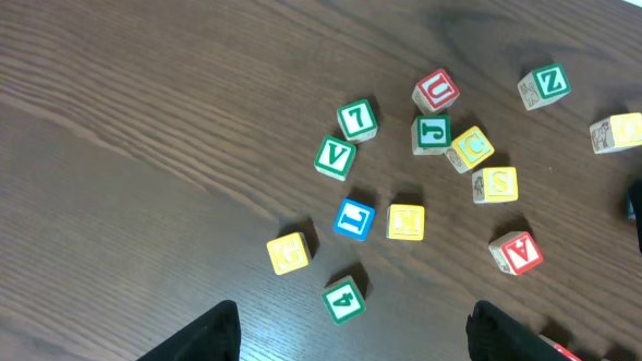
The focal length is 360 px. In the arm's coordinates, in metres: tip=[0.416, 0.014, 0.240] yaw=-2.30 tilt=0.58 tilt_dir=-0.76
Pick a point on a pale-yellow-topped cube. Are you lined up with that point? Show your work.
Pale-yellow-topped cube: pixel (289, 252)
Where the gripper would land: (344, 263)
Error right in the picture ≈ -0.048 m
Error up in the picture ≈ 0.011 m
Picture right, in the arm's axes = (cos(yaw), sin(yaw)) = (cos(-2.30), sin(-2.30)) = (-0.666, -0.746)
Picture up, in the arm's axes = (-sin(yaw), cos(yaw)) = (0.746, -0.666)
Move = error right × picture right + error up × picture up = -0.048 × (-0.666, -0.746) + 0.011 × (0.746, -0.666) = (0.040, 0.028) m
Goal = tip + move = (0.416, 0.014) + (0.040, 0.028) = (0.456, 0.042) m
Distance to move = √(0.040² + 0.028²) = 0.049 m
Lined up (within 0.02 m)? 0.049 ≥ 0.02, so no
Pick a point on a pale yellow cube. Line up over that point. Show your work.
Pale yellow cube: pixel (495, 183)
Where the gripper would land: (344, 263)
Error right in the picture ≈ 0.134 m
Error up in the picture ≈ 0.074 m
Picture right, in the arm's axes = (cos(yaw), sin(yaw)) = (cos(-2.30), sin(-2.30)) = (-0.666, -0.746)
Picture up, in the arm's axes = (-sin(yaw), cos(yaw)) = (0.746, -0.666)
Move = error right × picture right + error up × picture up = 0.134 × (-0.666, -0.746) + 0.074 × (0.746, -0.666) = (-0.034, -0.149) m
Goal = tip + move = (0.416, 0.014) + (-0.034, -0.149) = (0.382, -0.135) m
Distance to move = √((-0.034)² + (-0.149)²) = 0.153 m
Lined up to begin with (within 0.02 m)? 0.153 ≥ 0.02, so no
